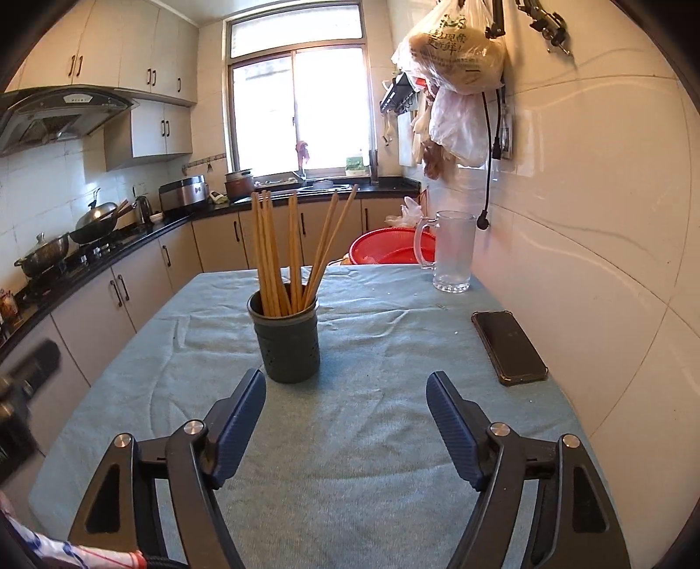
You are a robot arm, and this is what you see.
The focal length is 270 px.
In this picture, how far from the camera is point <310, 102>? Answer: I'd say 161.5 centimeters.
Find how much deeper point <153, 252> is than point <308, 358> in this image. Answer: About 81.0 centimeters further away.
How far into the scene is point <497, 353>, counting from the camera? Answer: It's roughly 32.5 centimeters from the lens.
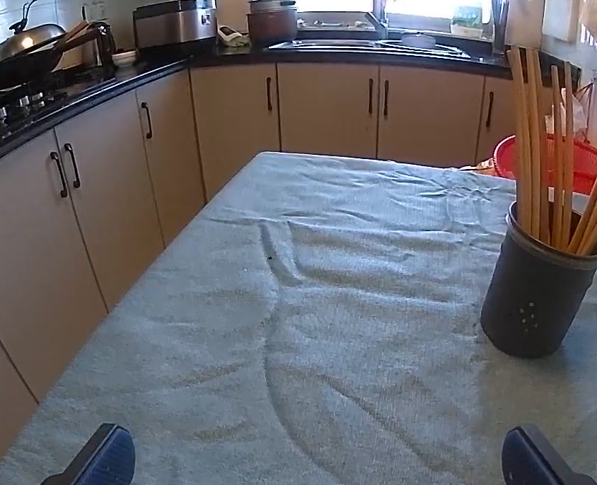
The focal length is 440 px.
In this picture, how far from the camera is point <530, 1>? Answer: I'd say 146.3 centimeters.
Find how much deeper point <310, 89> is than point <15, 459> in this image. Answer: About 128.3 centimeters further away.
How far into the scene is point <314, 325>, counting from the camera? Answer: It's roughly 33.6 centimeters from the lens.
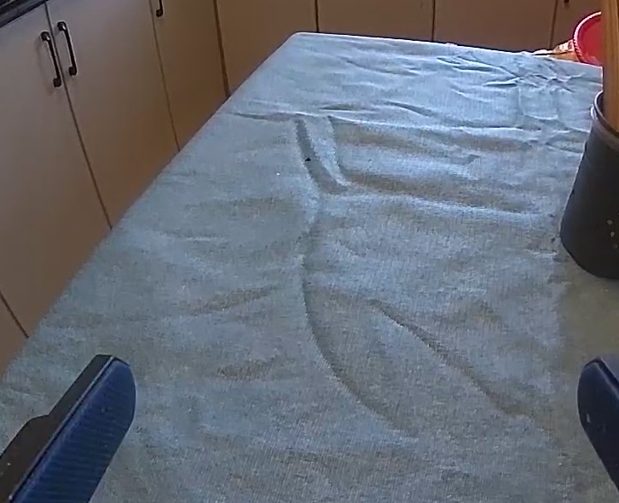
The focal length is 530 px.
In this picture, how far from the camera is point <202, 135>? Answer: I'd say 45.0 centimeters.
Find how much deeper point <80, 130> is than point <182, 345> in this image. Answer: About 83.0 centimeters further away.
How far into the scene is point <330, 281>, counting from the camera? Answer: It's roughly 31.6 centimeters from the lens.
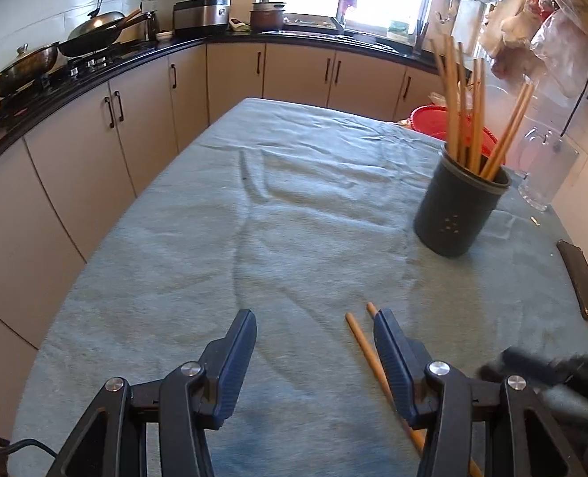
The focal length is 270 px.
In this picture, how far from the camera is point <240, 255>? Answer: I'd say 24.0 centimeters.
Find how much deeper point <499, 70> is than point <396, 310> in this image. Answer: About 44.8 centimeters further away.
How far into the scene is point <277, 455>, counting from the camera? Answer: It's roughly 13.2 centimeters from the lens.
